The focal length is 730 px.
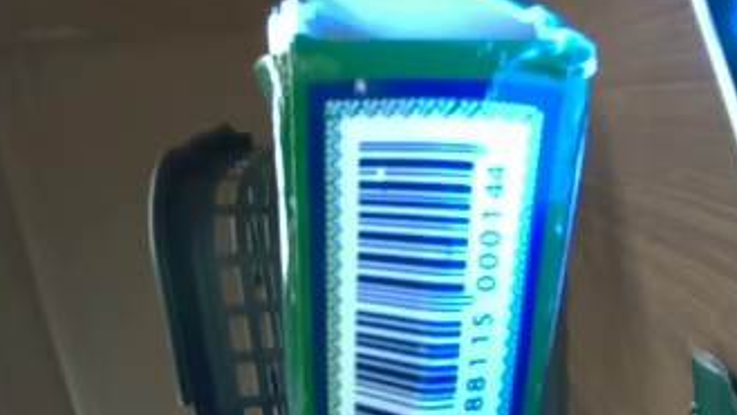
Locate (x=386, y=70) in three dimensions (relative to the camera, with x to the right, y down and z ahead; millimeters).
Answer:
(1, -10, 54)

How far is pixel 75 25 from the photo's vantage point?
3.037ft

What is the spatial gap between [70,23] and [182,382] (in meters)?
0.587

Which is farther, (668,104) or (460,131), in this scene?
(668,104)

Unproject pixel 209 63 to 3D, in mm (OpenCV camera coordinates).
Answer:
(-194, -173, 923)

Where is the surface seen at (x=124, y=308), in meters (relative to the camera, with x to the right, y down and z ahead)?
(-0.336, 0.141, 1.006)

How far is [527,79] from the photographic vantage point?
5.4cm

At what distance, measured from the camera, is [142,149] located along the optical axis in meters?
0.956

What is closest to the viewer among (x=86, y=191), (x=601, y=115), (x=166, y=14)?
(x=601, y=115)

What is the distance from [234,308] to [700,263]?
337 millimetres

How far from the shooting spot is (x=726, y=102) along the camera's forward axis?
23.1cm

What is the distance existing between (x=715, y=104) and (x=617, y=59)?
4.41 inches

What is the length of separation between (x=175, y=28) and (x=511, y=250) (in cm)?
91.8

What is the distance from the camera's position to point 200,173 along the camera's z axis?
1.712ft

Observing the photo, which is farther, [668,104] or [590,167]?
[590,167]

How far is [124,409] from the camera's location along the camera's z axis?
1.044m

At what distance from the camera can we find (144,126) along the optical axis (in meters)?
0.949

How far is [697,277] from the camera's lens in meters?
0.259

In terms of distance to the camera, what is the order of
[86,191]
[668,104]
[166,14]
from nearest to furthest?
1. [668,104]
2. [166,14]
3. [86,191]

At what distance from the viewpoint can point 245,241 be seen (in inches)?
20.25

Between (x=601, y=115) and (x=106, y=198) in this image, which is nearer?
(x=601, y=115)

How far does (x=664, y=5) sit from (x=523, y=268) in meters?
0.259

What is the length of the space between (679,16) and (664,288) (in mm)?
107
